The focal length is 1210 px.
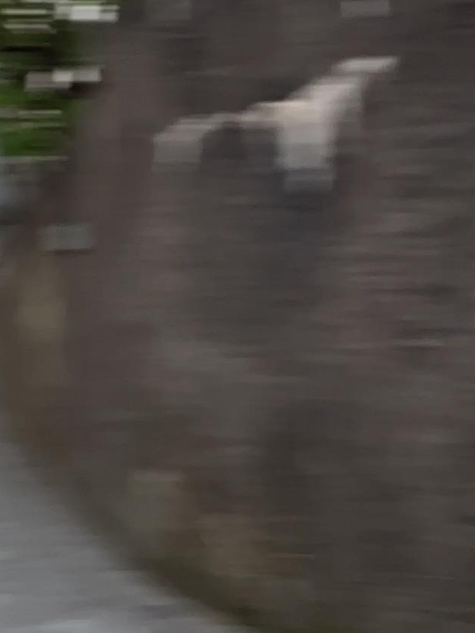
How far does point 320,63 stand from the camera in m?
3.40

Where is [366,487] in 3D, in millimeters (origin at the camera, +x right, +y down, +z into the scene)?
(338, 451, 3354)

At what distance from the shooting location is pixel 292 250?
3579 millimetres

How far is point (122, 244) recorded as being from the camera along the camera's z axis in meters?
4.41

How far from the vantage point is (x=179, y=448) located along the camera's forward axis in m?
4.18

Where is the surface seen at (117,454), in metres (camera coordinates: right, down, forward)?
(-0.45, 0.52, 4.64)

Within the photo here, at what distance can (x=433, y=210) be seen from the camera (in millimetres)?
3067

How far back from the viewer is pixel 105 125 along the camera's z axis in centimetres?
446

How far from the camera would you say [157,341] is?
14.0ft

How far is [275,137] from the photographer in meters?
3.61

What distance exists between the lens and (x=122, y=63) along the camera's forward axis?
433 cm

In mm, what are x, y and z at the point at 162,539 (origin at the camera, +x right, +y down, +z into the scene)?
(-265, 769, 4344)
